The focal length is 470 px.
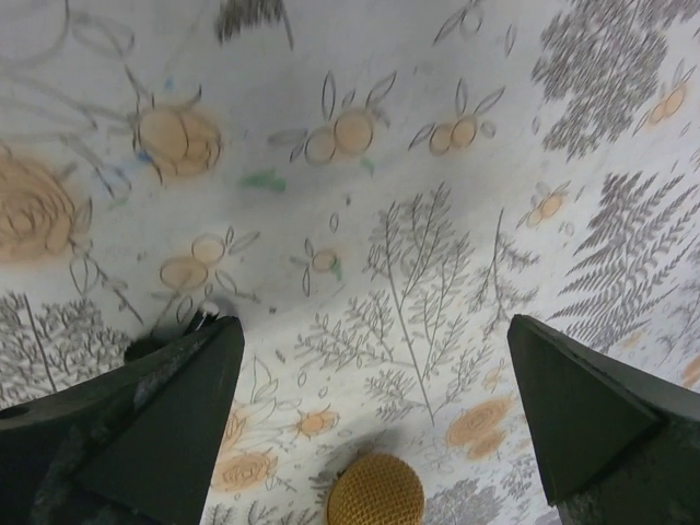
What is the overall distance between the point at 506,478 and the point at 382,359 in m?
0.246

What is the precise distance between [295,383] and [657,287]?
222 millimetres

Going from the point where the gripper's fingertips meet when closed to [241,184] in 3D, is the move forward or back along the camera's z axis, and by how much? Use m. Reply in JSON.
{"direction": "back", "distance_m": 0.024}

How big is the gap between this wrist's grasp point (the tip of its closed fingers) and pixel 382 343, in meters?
0.044

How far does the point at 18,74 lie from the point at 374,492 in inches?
7.85

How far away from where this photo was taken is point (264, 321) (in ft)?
0.516

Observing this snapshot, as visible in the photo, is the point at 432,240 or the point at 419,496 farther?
the point at 419,496

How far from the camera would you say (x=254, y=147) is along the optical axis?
0.392 feet

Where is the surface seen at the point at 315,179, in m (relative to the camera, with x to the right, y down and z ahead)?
(-0.009, -0.023, 0.132)

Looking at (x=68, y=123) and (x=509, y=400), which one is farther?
(x=509, y=400)

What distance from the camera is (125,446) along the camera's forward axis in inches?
3.29

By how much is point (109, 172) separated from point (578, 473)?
0.122 meters

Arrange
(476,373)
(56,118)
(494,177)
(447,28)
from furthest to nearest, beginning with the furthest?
(476,373), (494,177), (447,28), (56,118)

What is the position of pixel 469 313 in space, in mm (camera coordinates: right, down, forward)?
(52, 22, 203)

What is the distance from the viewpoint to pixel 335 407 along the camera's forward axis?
0.206 meters

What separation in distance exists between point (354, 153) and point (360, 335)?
0.077 m

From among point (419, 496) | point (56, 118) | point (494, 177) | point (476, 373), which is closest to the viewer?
point (56, 118)

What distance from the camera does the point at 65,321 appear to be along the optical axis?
12.9cm

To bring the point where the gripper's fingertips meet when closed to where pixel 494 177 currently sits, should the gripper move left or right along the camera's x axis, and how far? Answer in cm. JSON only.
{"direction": "right", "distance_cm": 4.2}

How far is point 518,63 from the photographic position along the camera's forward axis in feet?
0.442

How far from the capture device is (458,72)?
0.129 metres

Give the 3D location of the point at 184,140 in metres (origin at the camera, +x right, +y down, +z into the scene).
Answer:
(-0.038, -0.028, 0.112)

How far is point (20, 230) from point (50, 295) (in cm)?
2.0

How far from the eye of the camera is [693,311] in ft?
1.038

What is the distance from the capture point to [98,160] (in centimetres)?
10.8

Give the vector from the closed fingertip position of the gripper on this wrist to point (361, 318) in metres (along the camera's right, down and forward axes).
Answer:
(-0.003, 0.001, 0.028)

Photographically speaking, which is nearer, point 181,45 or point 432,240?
point 181,45
